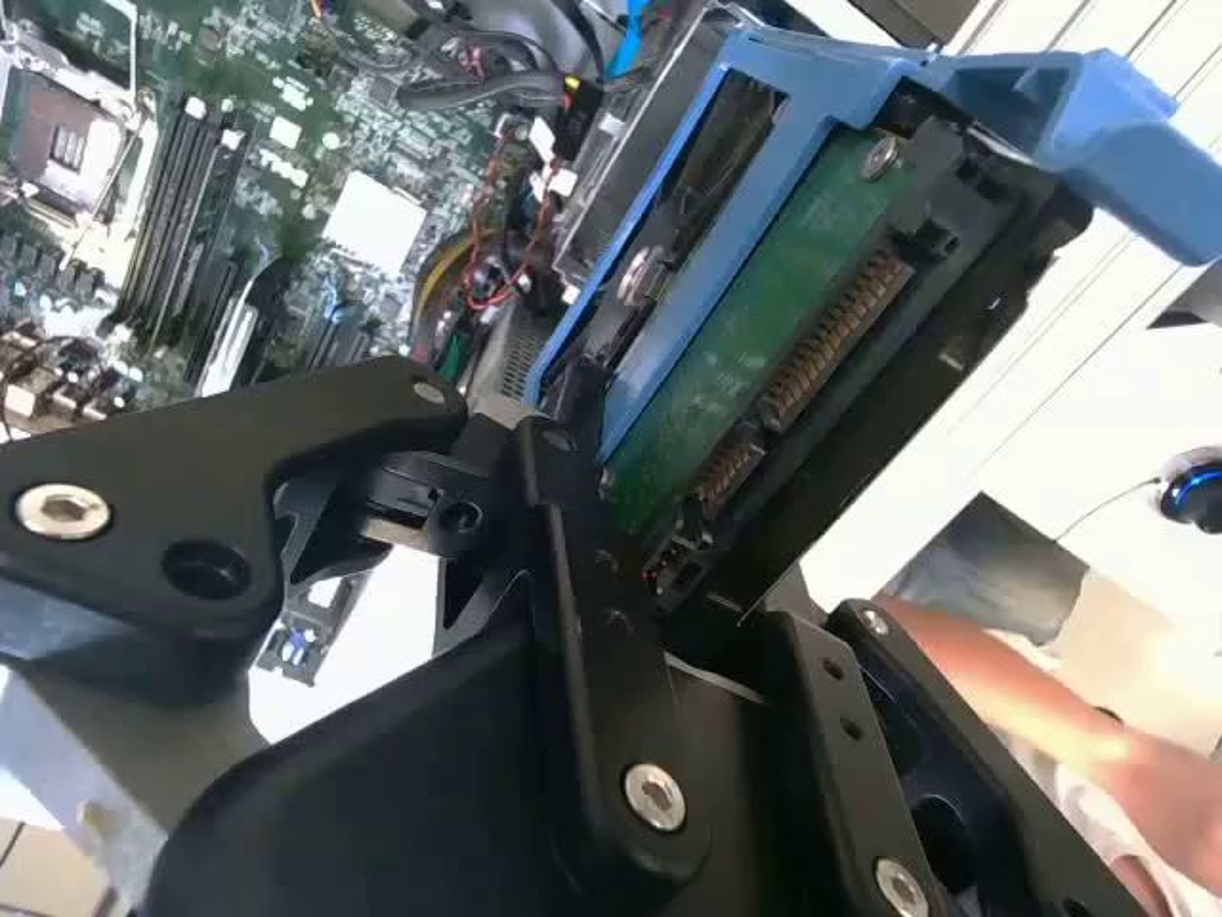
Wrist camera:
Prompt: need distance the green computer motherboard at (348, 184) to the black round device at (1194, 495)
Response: 0.688 m

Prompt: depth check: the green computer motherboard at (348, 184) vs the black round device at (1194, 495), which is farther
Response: the black round device

